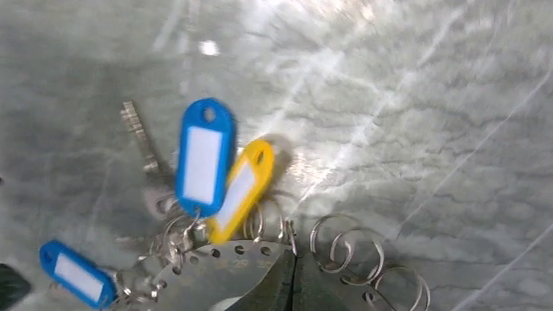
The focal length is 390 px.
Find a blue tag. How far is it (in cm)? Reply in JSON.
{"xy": [68, 268], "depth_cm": 20.3}
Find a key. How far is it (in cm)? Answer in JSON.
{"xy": [159, 197], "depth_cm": 17.6}
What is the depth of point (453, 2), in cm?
12.3
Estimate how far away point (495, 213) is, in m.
0.141
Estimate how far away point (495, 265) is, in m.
0.148
